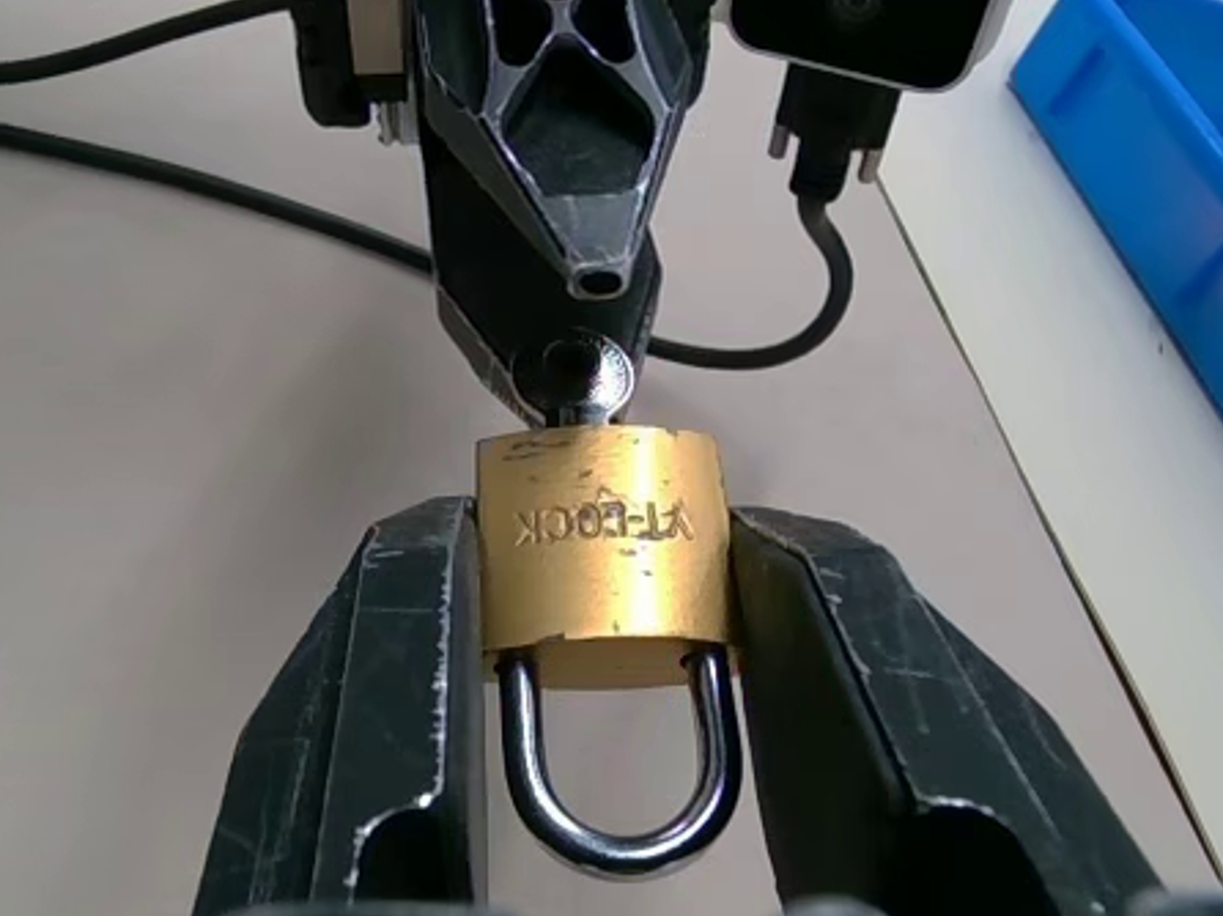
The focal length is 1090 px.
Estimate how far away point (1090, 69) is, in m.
0.46
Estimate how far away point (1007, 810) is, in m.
0.06
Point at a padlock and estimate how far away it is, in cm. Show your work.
Pixel: (604, 516)
Endpoints: (599, 425), (619, 877)
Apparent size = √((619 - 599)² + (877 - 425)²) = 452 px
Physical size ≈ 4.2 cm
Depth = focal length · physical size / apparent size = 1090 · 4.2 / 452 = 10.1 cm
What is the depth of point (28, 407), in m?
0.23
